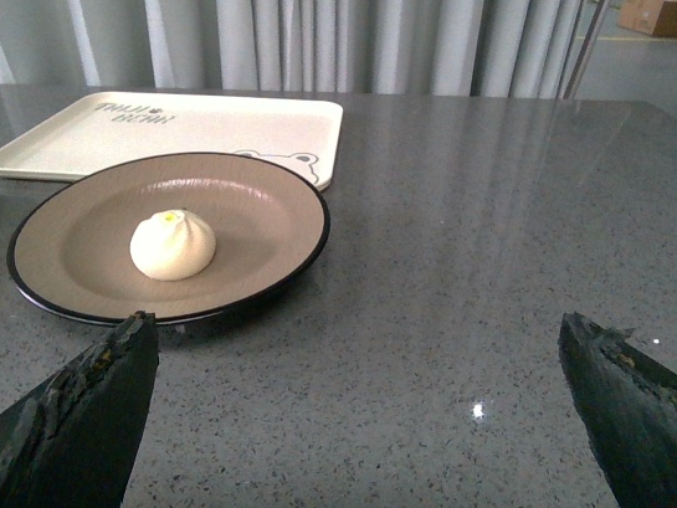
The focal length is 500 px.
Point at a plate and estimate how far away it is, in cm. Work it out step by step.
Location: (68, 260)
Opposite edges: (8, 253), (328, 224)
Size in pixels = √((328 − 8)² + (253 − 224)²) = 321 px
Real size ≈ 21.5 cm
Depth = focal length × real size ÷ size in pixels = 500 × 21.5 ÷ 321 = 33.5 cm
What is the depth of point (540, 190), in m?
0.502
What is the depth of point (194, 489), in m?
0.237
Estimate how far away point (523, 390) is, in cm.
28.8
